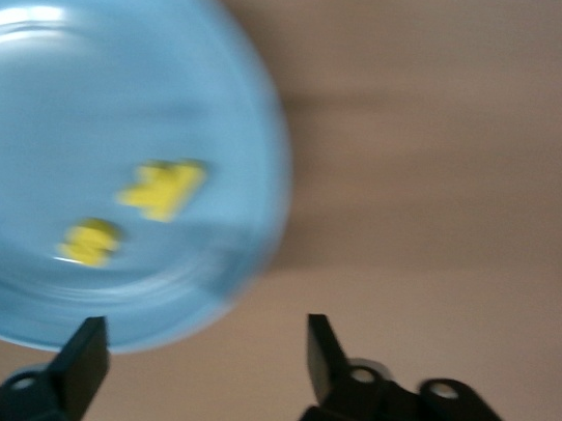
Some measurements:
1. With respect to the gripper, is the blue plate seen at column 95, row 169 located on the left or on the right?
left
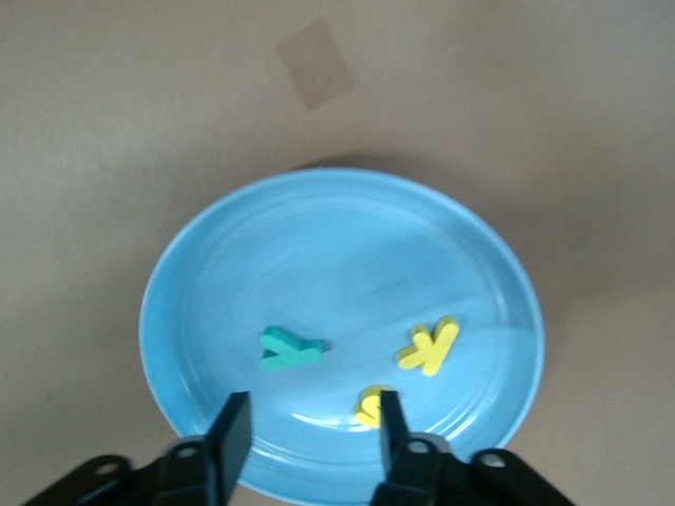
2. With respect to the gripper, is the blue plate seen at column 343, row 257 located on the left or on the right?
right
